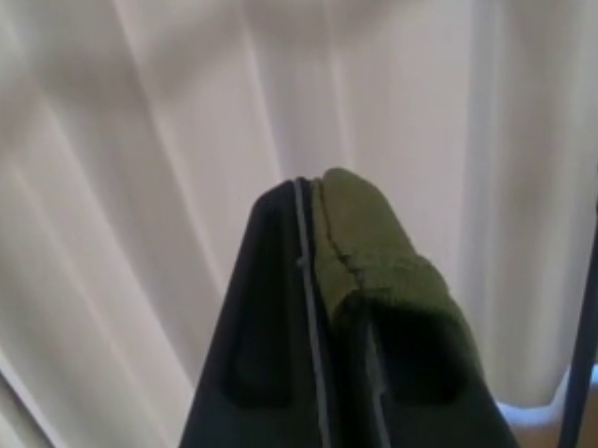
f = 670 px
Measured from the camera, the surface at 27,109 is 23.9 inches away.
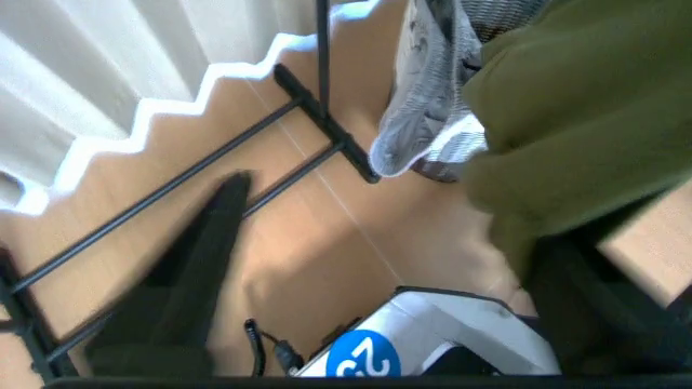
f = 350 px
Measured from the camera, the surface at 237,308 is 29.7 inches away.
